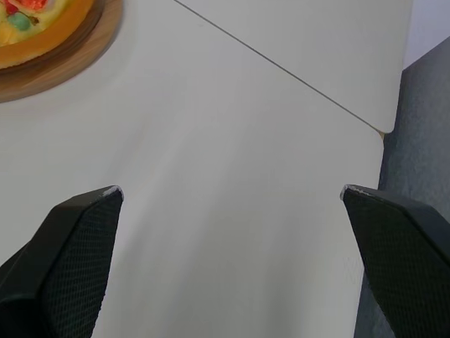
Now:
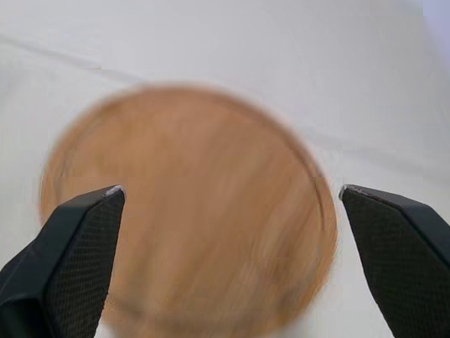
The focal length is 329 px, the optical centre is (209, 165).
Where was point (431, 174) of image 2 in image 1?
[306, 110]
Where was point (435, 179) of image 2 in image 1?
[306, 116]
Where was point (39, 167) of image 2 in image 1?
out of view
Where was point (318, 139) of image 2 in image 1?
[191, 35]
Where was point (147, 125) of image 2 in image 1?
out of view
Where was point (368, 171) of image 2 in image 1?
[230, 82]
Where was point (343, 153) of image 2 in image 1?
[212, 57]
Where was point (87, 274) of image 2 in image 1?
on the gripper
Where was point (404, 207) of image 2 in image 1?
on the gripper
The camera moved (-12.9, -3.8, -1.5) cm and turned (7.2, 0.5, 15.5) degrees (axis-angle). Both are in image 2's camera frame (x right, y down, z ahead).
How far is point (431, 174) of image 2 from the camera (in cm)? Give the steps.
In image 1: (306, 110)
Lens distortion: too large to triangulate
Depth ~ 28.1 cm
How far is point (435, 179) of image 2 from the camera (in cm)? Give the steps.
In image 1: (306, 116)
Lens distortion: small
Corrected for the turn = (306, 116) rotated by (-7.2, -0.5, -15.5) degrees = (291, 134)
Shift in x = 291 - 435 = -144 px
Pixels from centre = 291 - 209 = 82 px
Depth = (focal length * move right - pixels from centre * move ahead) / shift = (329 * (-12.9) - 82 * (-1.5)) / (-144) = (-4244.1 - (-123)) / (-144) = -4121.1 / (-144) = 28.6 cm
